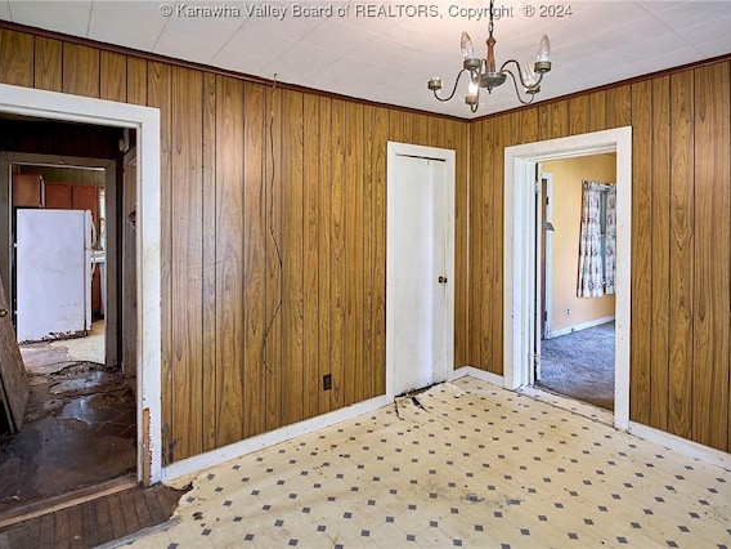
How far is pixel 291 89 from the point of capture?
10.0 ft

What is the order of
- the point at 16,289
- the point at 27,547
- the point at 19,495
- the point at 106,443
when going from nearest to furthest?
the point at 27,547, the point at 19,495, the point at 106,443, the point at 16,289

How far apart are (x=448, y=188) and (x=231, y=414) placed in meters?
2.64

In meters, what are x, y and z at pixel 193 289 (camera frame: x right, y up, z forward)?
(-1.04, -0.09, 2.73)

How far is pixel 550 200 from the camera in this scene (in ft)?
18.9

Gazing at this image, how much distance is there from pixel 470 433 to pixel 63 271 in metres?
5.59

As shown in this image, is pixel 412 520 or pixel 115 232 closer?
pixel 412 520

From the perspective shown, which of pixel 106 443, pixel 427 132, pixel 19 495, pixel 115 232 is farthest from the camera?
pixel 115 232

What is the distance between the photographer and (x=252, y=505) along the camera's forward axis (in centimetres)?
237

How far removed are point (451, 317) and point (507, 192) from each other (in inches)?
48.6

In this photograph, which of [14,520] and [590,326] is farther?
[590,326]

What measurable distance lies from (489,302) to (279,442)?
7.35 feet

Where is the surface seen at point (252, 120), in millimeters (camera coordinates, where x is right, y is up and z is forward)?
(-725, 991, 2906)

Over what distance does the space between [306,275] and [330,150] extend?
930 mm

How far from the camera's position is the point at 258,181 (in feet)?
9.68

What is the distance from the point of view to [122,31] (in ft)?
7.30

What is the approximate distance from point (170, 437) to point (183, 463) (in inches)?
7.1

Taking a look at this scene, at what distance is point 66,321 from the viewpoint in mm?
6008

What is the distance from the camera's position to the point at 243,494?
2.47 metres

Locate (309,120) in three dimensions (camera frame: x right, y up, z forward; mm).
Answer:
(-394, 1083, 3174)

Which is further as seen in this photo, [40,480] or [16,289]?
[16,289]

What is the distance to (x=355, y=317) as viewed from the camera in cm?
352

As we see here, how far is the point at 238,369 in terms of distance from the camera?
292cm
